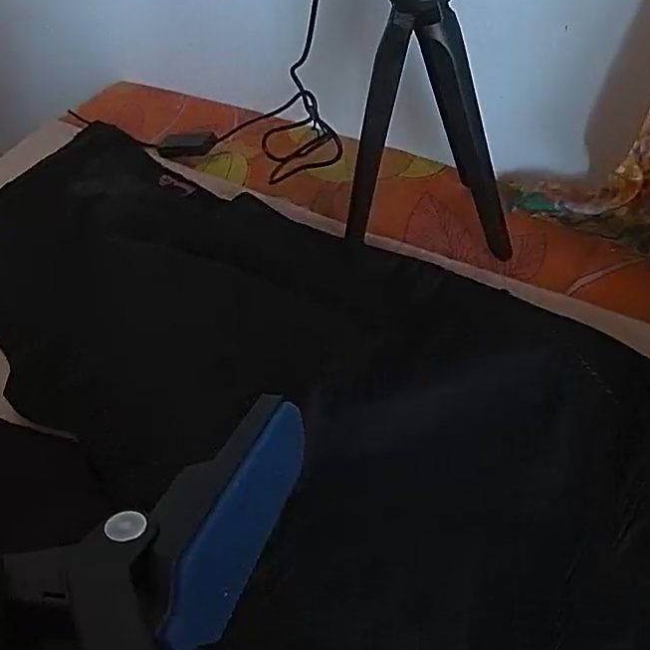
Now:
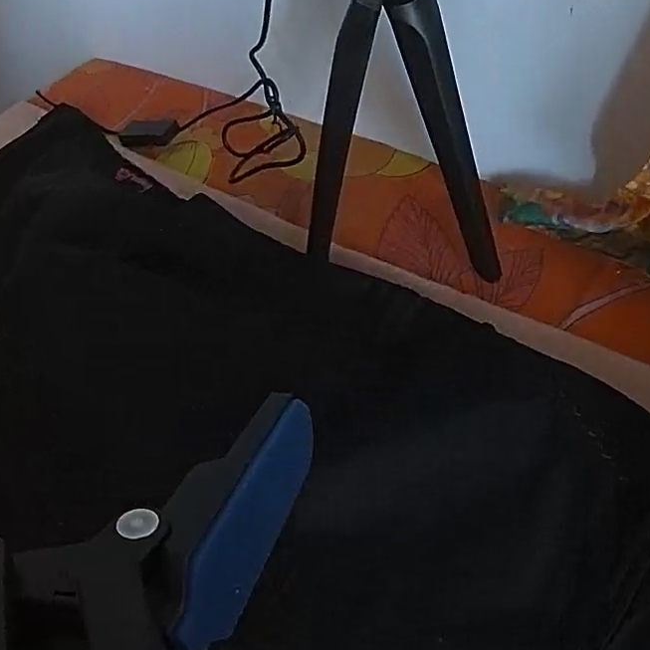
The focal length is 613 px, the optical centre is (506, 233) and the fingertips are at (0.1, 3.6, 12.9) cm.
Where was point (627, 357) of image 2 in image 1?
[623, 315]
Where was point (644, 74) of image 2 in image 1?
[627, 78]
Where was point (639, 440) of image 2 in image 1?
[636, 380]
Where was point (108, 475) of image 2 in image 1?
[164, 433]
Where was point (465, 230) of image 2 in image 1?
[483, 216]
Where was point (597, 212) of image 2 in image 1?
[592, 198]
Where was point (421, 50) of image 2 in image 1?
[447, 62]
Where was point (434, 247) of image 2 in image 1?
[453, 234]
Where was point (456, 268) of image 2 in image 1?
[473, 249]
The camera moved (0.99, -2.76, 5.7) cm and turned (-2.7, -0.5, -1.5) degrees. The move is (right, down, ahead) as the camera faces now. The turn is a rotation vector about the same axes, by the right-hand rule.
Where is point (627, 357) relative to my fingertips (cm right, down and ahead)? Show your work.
Match in image 1: (623, 315)
Lens distortion: small
With the camera's turn undone = (623, 315) rotated by (2.7, 0.5, 1.5) degrees = (626, 289)
Disparity in y = 289 - 357 = -68 px
Pixels from centre = 289 - 233 = 56 px
Depth = (focal length * move down - pixels from centre * move ahead) / disparity = (613 * (-2.76) - 56 * 5.7) / (-68) = (-1691.88 - 319.2) / (-68) = -2011.08 / (-68) = 29.6 cm
Right of the camera ≈ 6.0 cm
Down from the camera ≈ 6.2 cm
Offset = (right, down, depth) - fingertips = (6.0, 6.2, 29.6) - (0.1, 3.6, 12.9) = (5.9, 2.6, 16.7) cm
Between the fingers? no
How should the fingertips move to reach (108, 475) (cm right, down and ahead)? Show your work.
Match in image 1: (164, 433)
Lens distortion: too large to triangulate
Depth ≈ 20.3 cm
Right of the camera ≈ -16.8 cm
Down from the camera ≈ 10.2 cm
Offset = (right, down, depth) - fingertips = (-16.8, 10.2, 20.3) - (0.1, 3.6, 12.9) = (-16.9, 6.6, 7.4) cm
Between the fingers? no
